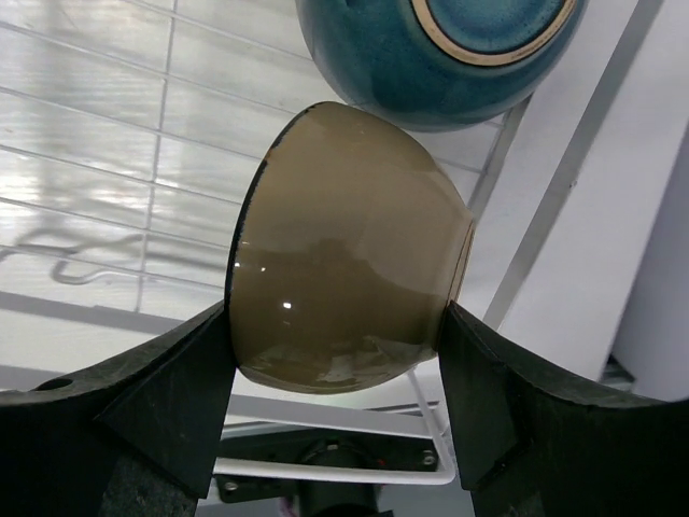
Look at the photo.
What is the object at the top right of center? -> A teal bowl or cup, tipped over
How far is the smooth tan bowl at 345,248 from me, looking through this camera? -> ~12.0 cm
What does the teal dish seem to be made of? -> It seems to be made of glazed ceramic.
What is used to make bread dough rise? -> Yeast
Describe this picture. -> A black gripper holds a glossy brown bowl over a white wire rack, with a teal glazed dish beside it.
